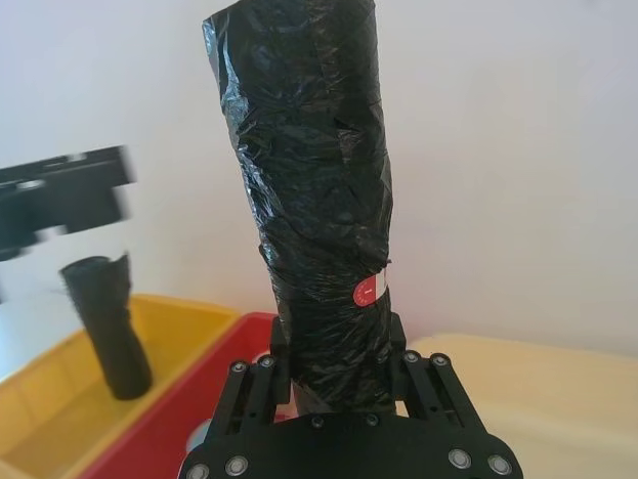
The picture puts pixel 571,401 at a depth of 35.3 cm.
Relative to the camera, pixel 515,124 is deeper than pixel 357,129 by 23.5 cm.
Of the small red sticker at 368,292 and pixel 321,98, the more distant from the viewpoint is the small red sticker at 368,292.
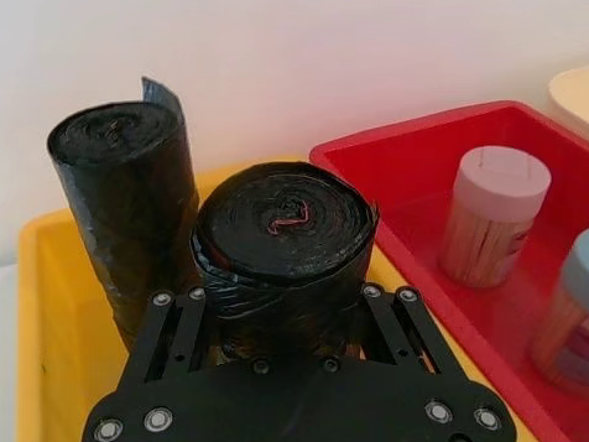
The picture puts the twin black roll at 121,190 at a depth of 17.2 cm.
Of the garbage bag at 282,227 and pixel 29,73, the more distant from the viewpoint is pixel 29,73.
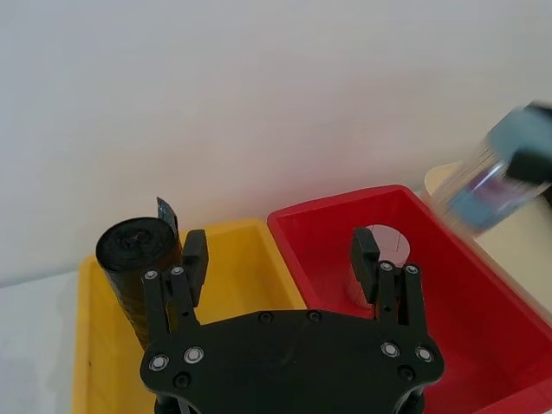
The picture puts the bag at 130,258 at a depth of 20.7 cm.
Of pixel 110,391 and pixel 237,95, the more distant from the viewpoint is pixel 237,95.
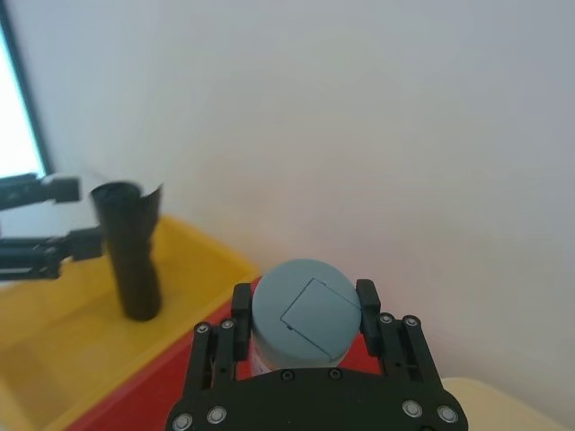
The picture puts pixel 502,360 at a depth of 30.5 cm.
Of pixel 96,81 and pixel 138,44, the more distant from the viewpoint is pixel 96,81.
